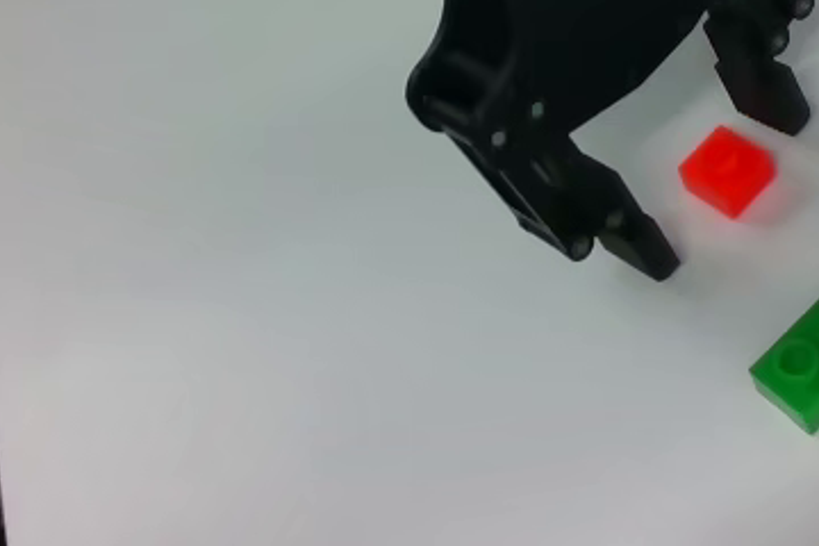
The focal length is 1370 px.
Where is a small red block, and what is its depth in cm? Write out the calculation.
Location: (729, 169)
Edges: (701, 146), (756, 197)
Size in pixels = √((756 - 701)² + (197 - 146)²) = 75 px
Real size ≈ 1.8 cm
Distance from the camera = focal length × real size / size in pixels = 1370 × 1.8 / 75 = 32.9 cm
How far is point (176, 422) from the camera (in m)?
0.346
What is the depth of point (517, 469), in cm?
30.4
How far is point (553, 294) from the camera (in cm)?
32.6
